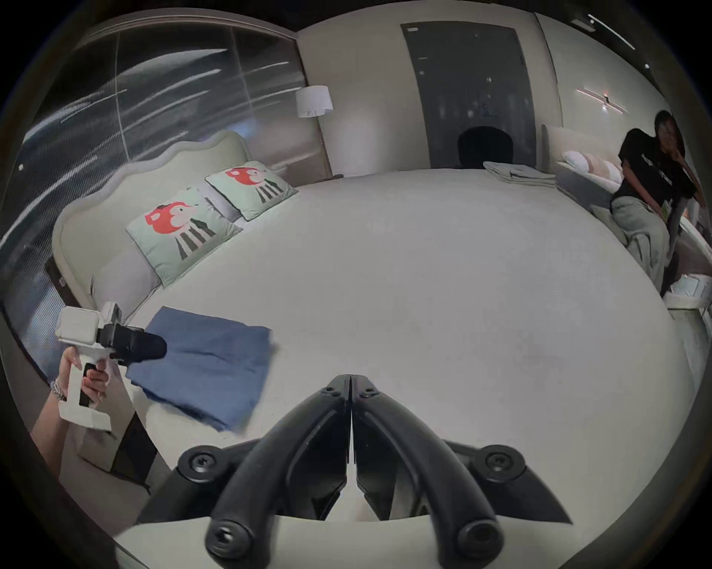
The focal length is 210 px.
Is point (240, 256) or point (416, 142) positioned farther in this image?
point (416, 142)

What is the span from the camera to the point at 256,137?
4.834 ft

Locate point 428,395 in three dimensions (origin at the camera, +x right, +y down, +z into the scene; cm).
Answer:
(7.3, 11.1, 18.8)

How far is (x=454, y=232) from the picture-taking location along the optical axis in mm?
423

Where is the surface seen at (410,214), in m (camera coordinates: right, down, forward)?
(0.150, -0.196, 0.544)

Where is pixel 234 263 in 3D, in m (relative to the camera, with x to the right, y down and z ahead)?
(-0.362, -0.067, 0.561)

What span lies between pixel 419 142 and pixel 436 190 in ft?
6.925

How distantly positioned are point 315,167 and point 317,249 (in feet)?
7.779

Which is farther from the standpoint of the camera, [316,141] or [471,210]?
[316,141]

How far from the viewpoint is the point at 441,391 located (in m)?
0.187

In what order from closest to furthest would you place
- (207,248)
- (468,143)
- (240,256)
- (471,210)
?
(471,210), (240,256), (207,248), (468,143)

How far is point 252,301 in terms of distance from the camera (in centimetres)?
38.6

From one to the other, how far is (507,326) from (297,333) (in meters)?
0.288

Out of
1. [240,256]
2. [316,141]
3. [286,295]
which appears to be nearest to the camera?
[286,295]

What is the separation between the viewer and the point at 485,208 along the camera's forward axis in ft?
1.653

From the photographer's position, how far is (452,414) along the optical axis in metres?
0.165

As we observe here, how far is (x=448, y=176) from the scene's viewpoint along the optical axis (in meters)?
0.847

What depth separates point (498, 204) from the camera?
0.509 m

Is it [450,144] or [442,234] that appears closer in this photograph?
[442,234]

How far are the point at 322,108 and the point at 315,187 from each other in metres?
1.295

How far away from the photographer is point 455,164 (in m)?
2.205

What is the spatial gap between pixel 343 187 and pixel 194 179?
974 mm

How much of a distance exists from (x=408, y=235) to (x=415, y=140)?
2499 millimetres
